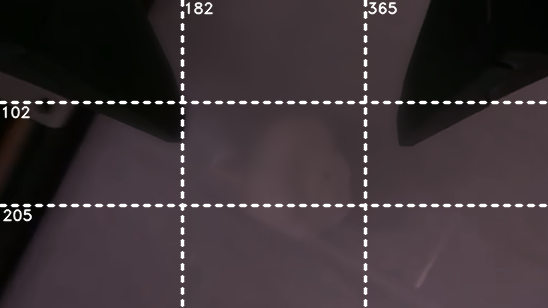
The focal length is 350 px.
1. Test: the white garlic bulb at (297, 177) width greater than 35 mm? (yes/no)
Yes
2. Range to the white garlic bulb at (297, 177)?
198 mm
